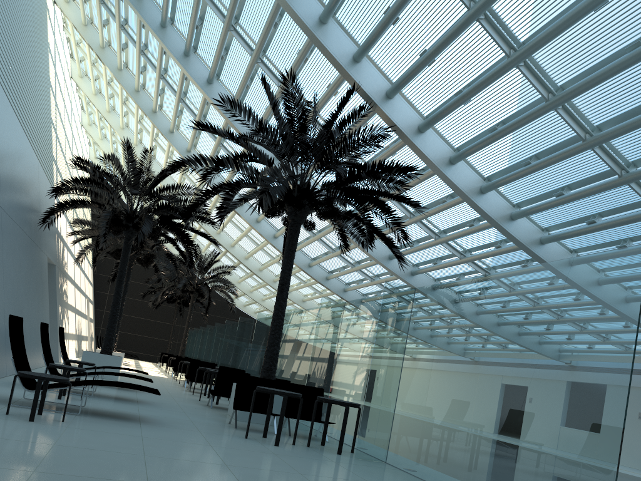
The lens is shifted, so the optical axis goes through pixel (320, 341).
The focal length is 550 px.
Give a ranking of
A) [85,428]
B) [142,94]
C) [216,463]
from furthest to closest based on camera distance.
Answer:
[142,94], [85,428], [216,463]

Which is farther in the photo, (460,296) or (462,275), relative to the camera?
(462,275)

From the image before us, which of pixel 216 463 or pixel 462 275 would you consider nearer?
pixel 216 463

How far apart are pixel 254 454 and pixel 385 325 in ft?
9.08

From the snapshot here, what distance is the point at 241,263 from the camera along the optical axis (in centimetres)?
2884

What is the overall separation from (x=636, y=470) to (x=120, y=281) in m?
16.4

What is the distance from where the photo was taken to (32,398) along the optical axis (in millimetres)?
8091

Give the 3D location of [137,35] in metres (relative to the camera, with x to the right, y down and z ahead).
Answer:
(-5.82, -9.74, 17.34)

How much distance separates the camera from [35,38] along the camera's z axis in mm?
15490

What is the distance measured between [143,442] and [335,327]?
5440 millimetres

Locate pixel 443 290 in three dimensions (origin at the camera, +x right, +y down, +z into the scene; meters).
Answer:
(1.68, -0.71, 7.45)

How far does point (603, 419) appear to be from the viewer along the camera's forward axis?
4614 millimetres

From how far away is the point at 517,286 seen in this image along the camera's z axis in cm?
599

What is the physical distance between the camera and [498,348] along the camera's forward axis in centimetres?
610

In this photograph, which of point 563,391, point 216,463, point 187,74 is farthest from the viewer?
point 187,74

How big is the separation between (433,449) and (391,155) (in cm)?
826

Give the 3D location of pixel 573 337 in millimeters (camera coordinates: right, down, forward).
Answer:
(2362, -45, 5105)

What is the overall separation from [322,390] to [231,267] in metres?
20.2

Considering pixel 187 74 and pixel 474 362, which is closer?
pixel 474 362

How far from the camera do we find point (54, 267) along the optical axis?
60.2 ft

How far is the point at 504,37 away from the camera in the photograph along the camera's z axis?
862 centimetres

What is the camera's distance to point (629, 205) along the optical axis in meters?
10.5

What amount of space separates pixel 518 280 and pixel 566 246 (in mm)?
7873
